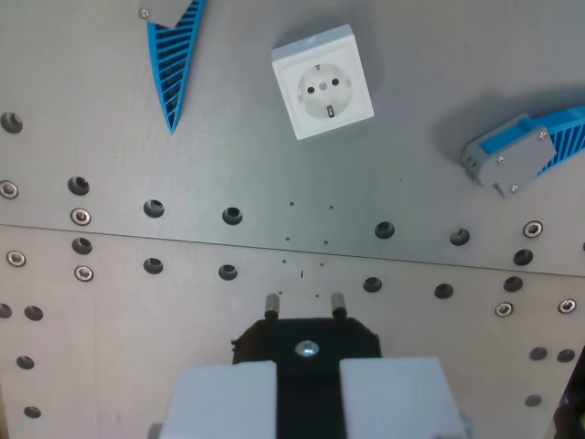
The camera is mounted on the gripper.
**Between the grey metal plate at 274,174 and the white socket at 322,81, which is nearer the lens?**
The white socket.

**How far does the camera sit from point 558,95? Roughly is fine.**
About 0.45 meters.

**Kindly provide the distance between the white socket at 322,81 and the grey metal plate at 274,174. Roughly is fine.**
About 0.10 meters.

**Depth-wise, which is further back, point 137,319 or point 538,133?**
Point 137,319.

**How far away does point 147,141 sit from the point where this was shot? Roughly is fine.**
About 0.47 meters.

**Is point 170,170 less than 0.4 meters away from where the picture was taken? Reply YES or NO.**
NO.

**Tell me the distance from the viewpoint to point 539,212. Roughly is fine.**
About 0.50 meters.

